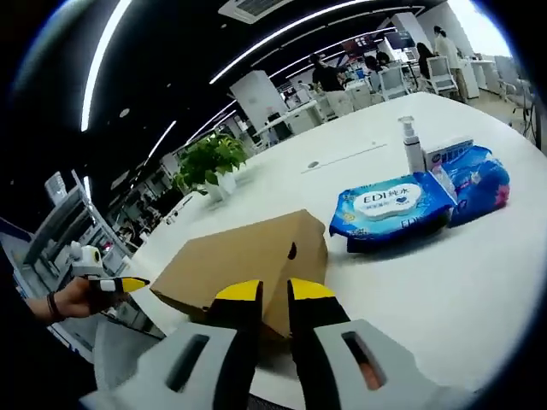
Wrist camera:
From the viewpoint of this photo, the point at column 170, row 251 is 70 cm away.
Between the point at column 210, row 178 and the white label located at column 389, row 209, the more distant from the lens is the point at column 210, row 178.
The point at column 197, row 289 lies at a distance from the point at column 210, row 178 of about 54 cm.
Relative to the camera, the point at column 360, row 175 sits at a depth of 38 cm.
